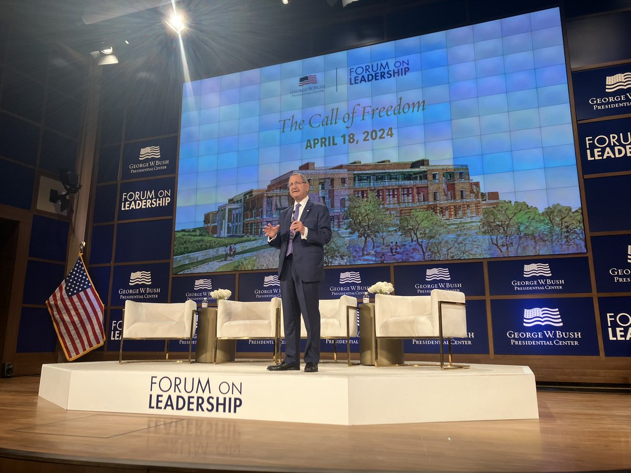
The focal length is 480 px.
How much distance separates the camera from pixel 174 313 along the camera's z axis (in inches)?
211

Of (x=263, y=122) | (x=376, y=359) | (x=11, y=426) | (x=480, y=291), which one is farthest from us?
(x=263, y=122)

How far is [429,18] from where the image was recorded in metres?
7.25

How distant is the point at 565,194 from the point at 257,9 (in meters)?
5.52

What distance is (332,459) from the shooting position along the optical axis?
6.81ft

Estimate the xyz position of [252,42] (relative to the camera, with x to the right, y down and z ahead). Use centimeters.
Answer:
(-107, -330, 820)

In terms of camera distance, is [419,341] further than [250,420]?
Yes

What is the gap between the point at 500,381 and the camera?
11.0 feet

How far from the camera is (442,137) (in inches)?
266

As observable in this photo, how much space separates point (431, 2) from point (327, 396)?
6.45 m

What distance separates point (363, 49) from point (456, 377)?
5.69m

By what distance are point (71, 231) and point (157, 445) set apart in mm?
7042

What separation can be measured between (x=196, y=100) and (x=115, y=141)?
1.79m

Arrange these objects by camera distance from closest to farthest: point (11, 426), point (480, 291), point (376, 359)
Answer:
point (11, 426) → point (376, 359) → point (480, 291)

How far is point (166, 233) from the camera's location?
8031 millimetres

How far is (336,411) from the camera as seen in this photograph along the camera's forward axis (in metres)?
2.99

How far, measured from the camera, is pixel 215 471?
1.88 metres

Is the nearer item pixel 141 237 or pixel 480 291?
pixel 480 291

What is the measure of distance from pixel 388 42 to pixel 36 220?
6.23 metres

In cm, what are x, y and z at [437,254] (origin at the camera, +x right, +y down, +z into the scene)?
(165, 24, 652)

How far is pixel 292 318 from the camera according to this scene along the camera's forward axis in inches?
138

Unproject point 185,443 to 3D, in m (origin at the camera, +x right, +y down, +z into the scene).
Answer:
(-0.64, 1.03, 2.39)

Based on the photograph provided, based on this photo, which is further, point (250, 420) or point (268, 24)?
point (268, 24)
